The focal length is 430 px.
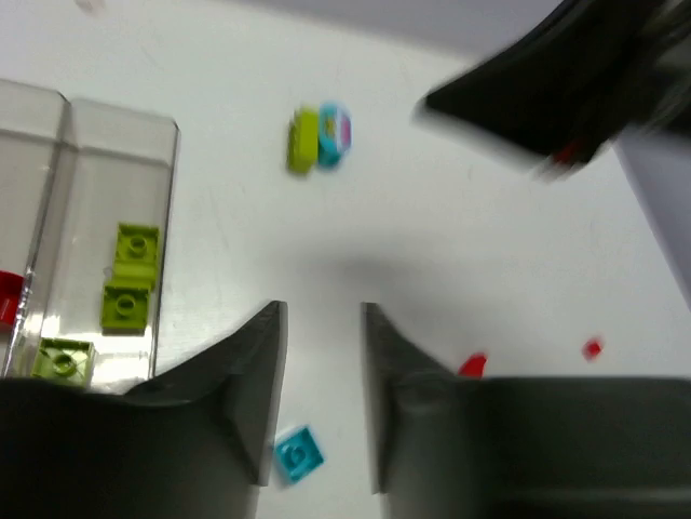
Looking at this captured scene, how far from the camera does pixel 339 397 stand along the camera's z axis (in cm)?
37.9

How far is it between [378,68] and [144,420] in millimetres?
593

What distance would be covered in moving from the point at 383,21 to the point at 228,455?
0.626 metres

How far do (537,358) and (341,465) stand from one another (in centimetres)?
27.3

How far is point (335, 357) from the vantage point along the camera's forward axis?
391 mm

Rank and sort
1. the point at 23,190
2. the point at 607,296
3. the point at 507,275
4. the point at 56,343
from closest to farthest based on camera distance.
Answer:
1. the point at 56,343
2. the point at 23,190
3. the point at 507,275
4. the point at 607,296

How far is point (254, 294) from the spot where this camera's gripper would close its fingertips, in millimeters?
243

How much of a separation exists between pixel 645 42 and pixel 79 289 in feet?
1.259

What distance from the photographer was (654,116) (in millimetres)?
212

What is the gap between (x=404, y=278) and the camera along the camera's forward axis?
45.6cm

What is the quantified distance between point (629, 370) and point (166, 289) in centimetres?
57.5

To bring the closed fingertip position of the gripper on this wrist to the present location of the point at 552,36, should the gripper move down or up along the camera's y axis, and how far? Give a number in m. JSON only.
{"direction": "up", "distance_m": 0.132}

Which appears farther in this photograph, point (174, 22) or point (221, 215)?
point (174, 22)

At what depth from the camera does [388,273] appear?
450mm

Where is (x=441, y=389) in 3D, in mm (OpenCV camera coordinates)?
(18, 22, 72)

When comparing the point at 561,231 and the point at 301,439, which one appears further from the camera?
the point at 561,231

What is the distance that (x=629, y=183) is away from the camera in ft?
2.390

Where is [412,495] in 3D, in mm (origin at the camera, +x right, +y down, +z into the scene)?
(12, 36, 66)

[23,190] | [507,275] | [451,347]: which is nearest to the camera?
[23,190]

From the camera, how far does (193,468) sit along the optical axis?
2.49 inches

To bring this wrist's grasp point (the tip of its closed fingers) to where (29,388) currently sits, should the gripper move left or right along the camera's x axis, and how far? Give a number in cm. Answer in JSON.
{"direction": "left", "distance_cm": 2.0}

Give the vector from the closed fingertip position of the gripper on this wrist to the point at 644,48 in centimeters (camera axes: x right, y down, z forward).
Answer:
(14.5, -11.5, 4.1)

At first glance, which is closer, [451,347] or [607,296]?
[451,347]

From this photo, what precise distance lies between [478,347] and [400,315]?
0.102m

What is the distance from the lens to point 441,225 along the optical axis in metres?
0.507

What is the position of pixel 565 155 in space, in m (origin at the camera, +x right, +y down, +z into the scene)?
(0.128, -0.061, 0.235)

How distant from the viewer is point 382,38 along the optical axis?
593mm
